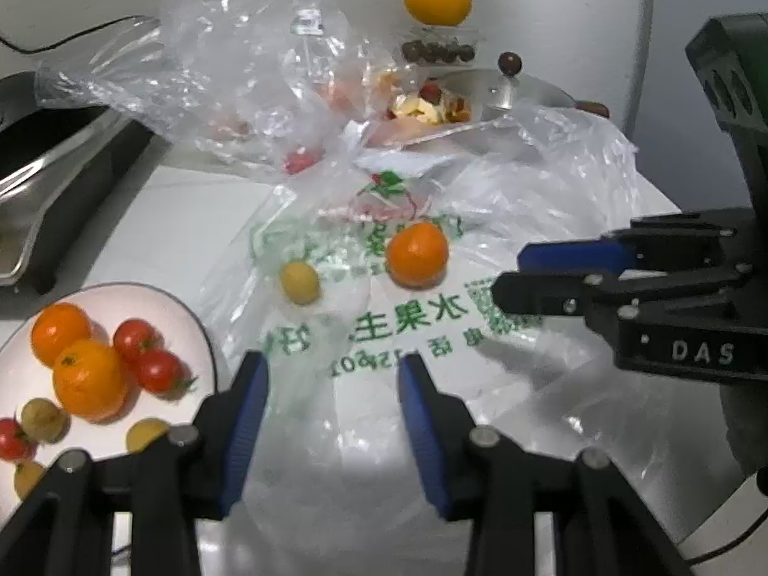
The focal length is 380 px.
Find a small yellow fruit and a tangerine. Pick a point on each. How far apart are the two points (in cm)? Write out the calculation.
Small yellow fruit: at (299, 282), depth ~ 23.3 cm
Tangerine: at (418, 253), depth ~ 22.8 cm
Gap in the image plane ~ 7.4 cm
Depth gap = 23.3 - 22.8 = 0.5 cm
Total distance = sqrt(gap in the image plane**2 + depth gap**2) = sqrt(7.4**2 + 0.5**2) = 7.4 cm
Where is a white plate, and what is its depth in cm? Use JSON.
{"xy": [188, 321], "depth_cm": 20.0}
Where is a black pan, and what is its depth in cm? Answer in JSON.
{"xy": [19, 158], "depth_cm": 28.9}
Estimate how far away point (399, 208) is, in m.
0.271
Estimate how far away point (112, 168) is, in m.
0.374
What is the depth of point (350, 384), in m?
0.199
